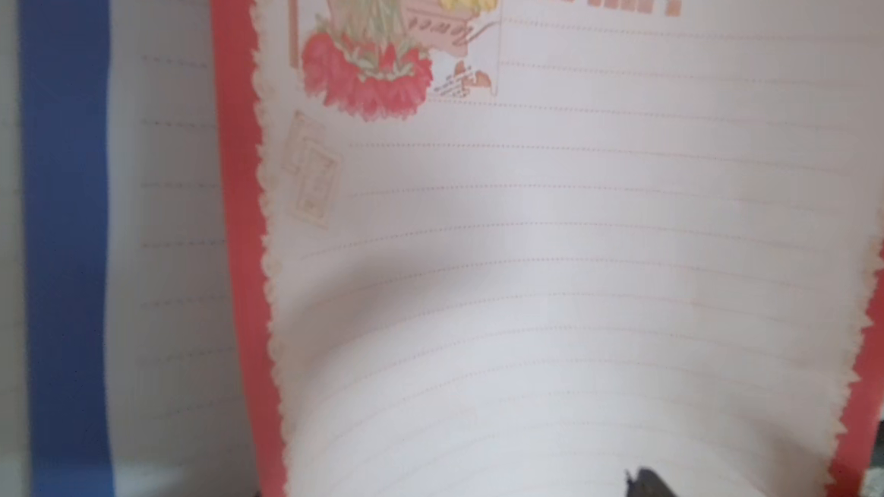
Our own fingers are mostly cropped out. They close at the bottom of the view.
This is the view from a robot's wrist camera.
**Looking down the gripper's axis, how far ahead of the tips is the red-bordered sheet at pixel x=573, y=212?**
4.9 cm

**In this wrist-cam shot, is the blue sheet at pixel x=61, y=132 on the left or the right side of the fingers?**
left

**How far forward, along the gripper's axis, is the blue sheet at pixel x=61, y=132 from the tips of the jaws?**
0.7 cm

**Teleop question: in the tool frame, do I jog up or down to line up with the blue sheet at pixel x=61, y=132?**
up

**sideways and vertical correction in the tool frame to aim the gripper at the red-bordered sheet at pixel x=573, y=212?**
2.8 cm right, 3.0 cm up

